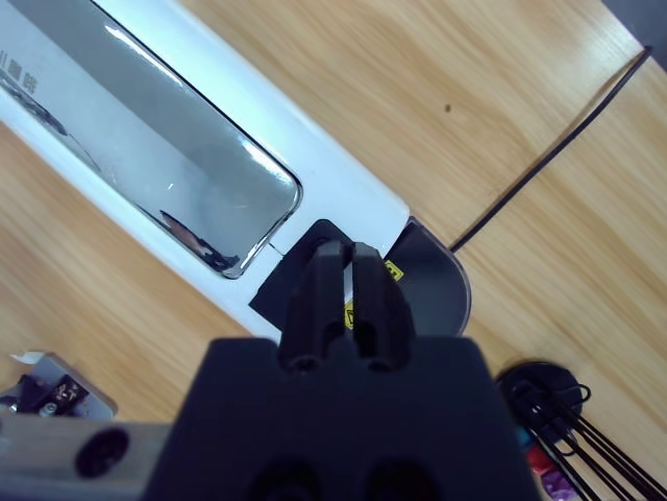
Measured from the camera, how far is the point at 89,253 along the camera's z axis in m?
0.346

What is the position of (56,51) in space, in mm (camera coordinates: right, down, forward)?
(-112, -84, 116)

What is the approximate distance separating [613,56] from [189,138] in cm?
42.1

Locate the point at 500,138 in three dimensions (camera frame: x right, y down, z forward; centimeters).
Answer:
(16.5, -13.2, 32.1)

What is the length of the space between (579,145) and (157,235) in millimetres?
394

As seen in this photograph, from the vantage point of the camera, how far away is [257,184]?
12.1cm

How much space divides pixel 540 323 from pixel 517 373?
0.062 metres

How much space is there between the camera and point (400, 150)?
1.067 ft

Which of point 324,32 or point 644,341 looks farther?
point 644,341

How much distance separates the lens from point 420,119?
12.61 inches

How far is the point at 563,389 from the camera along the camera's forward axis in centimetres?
34.6

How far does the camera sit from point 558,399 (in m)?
0.343

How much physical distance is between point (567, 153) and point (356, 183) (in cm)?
31.1

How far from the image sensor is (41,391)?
1.147 ft

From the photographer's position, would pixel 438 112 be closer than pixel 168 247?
No

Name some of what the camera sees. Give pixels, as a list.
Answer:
- mirror-bright metal strip (157, 168)

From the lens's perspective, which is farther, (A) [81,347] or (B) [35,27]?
(A) [81,347]

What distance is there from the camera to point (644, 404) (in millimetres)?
359
